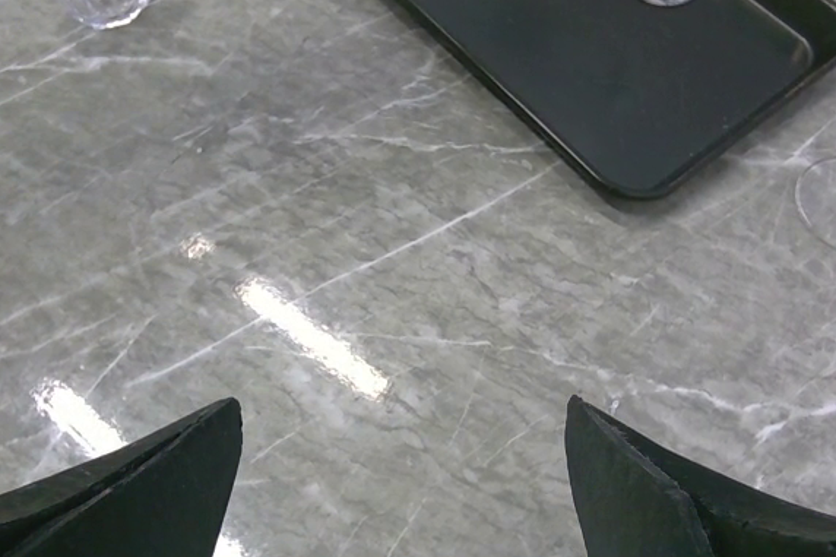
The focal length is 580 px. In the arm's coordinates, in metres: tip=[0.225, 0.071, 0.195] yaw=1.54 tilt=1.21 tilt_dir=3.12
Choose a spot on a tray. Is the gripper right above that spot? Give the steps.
Tray: pixel (640, 89)
Spot straight below the gripper: (423, 483)
Offset right in the picture ≈ 0.158 m
Offset up in the picture ≈ 0.281 m
Picture right, in the arm's axes = (cos(yaw), sin(yaw)) = (cos(1.54), sin(1.54)) = (0.031, 1.000)
Picture up, in the arm's axes = (-sin(yaw), cos(yaw)) = (-1.000, 0.031)
Move = offset right * picture right + offset up * picture up = 0.158 * (0.031, 1.000) + 0.281 * (-1.000, 0.031) = (-0.276, 0.167) m
New position = tip + move = (0.225, 0.071) + (-0.276, 0.167) = (-0.051, 0.238) m
Length of the move = sqrt((-0.276)^2 + 0.167^2) = 0.323 m
Lined up (within 0.02 m)? 0.323 >= 0.02, so no
